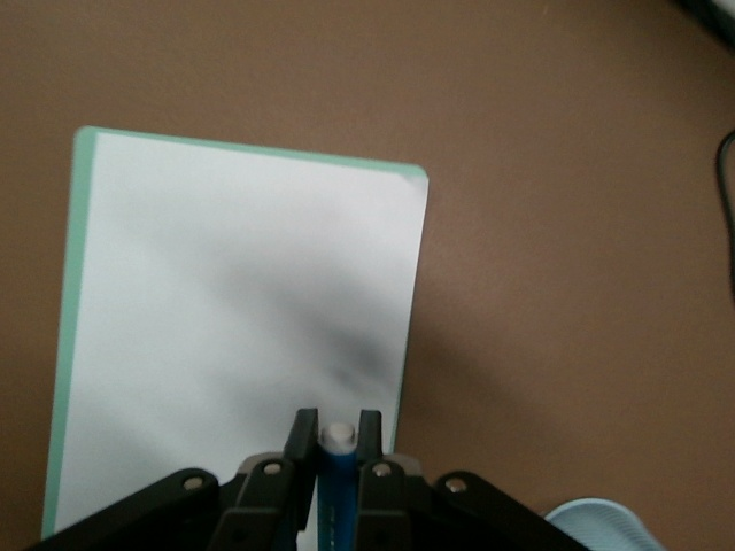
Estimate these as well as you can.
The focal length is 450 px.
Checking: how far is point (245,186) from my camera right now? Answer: Roughly 277 millimeters.
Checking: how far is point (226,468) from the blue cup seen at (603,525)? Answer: Roughly 242 millimeters.
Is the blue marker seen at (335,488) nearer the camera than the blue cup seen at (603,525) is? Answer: yes
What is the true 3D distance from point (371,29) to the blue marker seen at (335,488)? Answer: roughly 258 millimeters
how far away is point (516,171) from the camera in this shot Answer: That's 278 millimeters.
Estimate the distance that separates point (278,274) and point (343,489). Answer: About 163 millimeters.
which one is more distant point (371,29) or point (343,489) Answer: Point (371,29) sits farther back.
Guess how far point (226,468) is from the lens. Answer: Approximately 285 millimeters.
